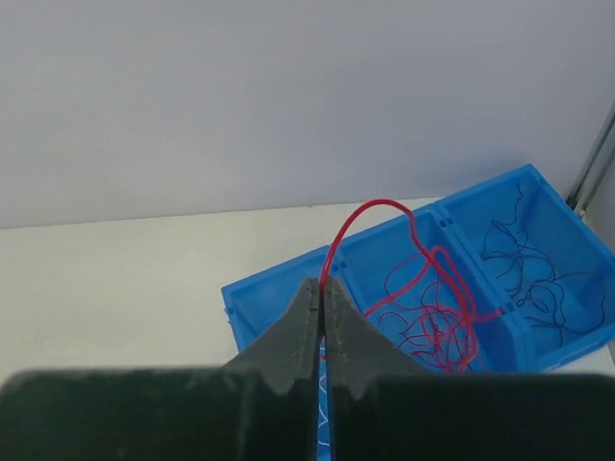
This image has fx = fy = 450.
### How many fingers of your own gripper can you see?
I can see two fingers.

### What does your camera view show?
My dark gripper is holding a red cable above blue open-topped bins on a pale surface, with more thin cables lying in the bins.

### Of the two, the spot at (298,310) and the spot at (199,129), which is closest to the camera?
The spot at (298,310)

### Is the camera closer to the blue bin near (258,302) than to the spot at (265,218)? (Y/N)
Y

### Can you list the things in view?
I can see blue bins, a red cable, thin dark cables, a pale table, a plain grey wall and my gripper.

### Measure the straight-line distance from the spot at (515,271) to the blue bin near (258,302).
Approximately 371 millimetres

